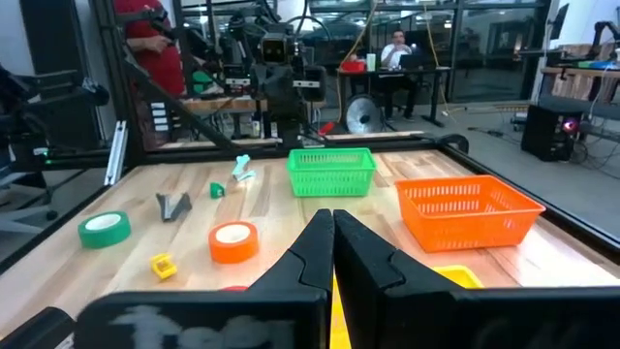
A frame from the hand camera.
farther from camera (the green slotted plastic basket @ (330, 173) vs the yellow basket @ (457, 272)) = the green slotted plastic basket
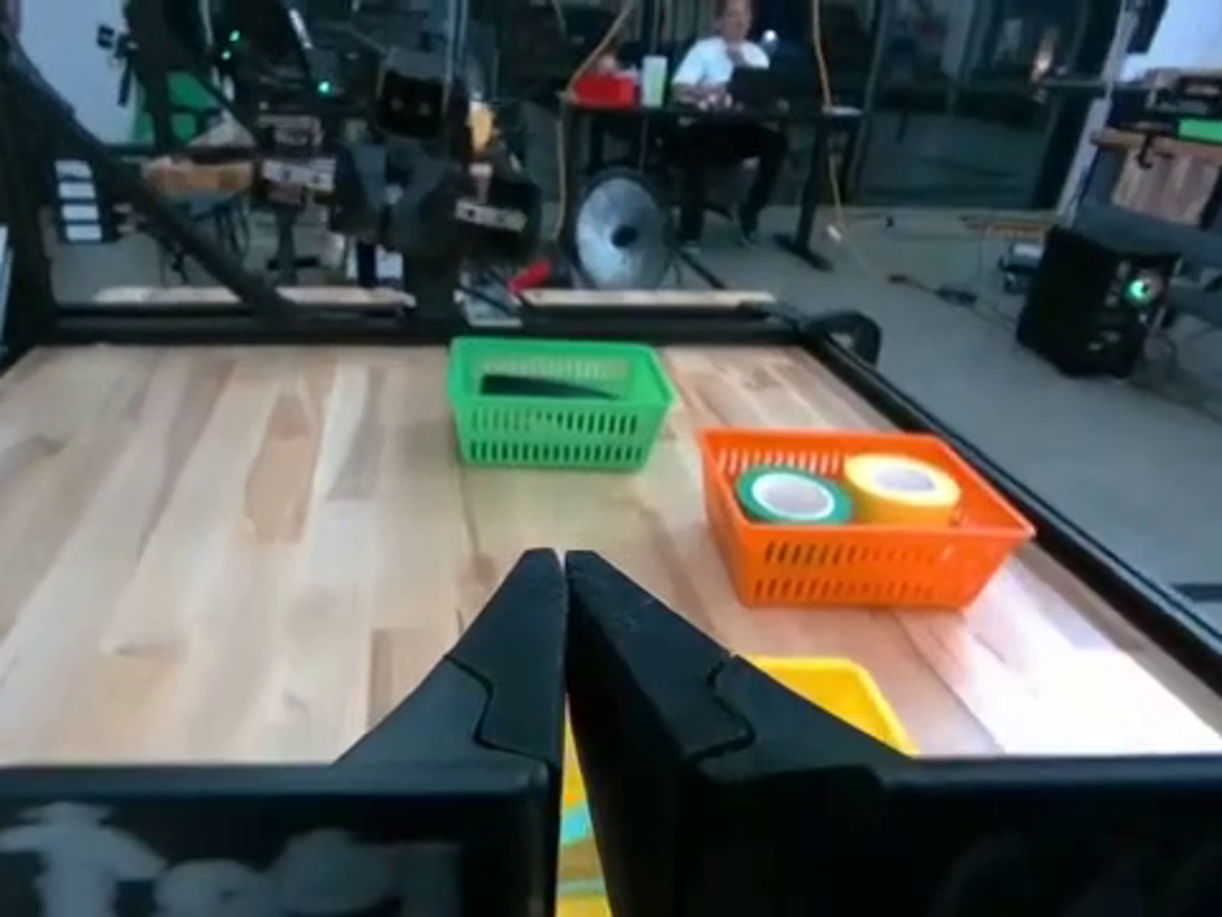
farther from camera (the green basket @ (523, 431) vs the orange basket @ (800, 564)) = the green basket
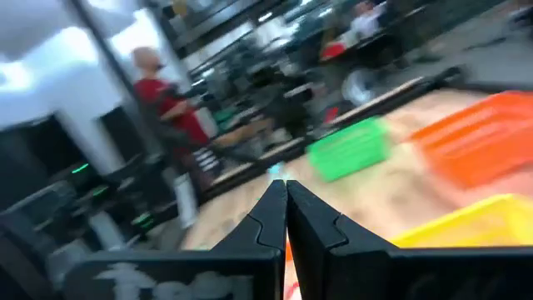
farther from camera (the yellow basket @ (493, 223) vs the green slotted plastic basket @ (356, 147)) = the green slotted plastic basket
